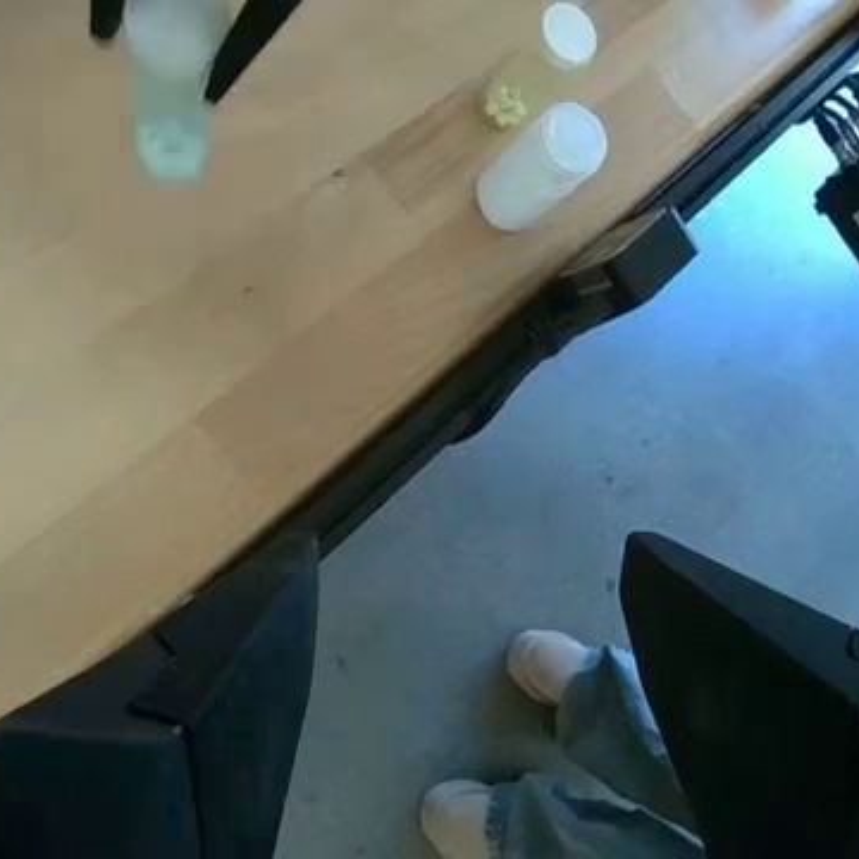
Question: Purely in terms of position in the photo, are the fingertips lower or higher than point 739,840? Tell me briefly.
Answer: In the photo, the fingertips appear higher than point 739,840.

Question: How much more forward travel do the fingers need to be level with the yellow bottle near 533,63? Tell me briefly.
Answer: Estimated 0.27 meters.

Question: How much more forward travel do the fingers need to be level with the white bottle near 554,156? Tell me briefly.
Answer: Estimated 0.23 meters.

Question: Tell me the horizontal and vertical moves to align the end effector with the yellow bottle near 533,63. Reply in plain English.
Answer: Needs 0.05 meters to the right and 0.09 meters up to point at the yellow bottle near 533,63.

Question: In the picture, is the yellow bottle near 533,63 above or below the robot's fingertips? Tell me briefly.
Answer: In the picture, the yellow bottle near 533,63 is above the robot's fingertips.

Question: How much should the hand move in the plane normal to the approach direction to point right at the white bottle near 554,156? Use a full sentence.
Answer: It's 0.05 meters to the right and 0.06 meters up in the gripper's frame.

